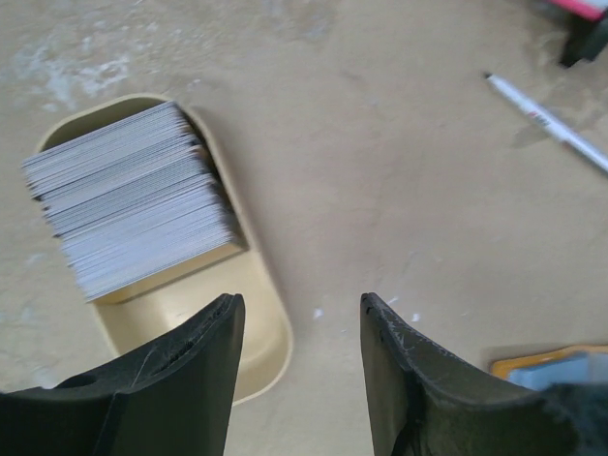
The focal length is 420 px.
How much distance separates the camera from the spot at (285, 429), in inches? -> 11.9
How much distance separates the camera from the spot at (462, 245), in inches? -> 11.5
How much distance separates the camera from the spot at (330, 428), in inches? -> 11.9
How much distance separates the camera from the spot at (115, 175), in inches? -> 8.6
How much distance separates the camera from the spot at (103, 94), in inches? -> 10.6
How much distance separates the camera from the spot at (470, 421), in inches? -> 1.7
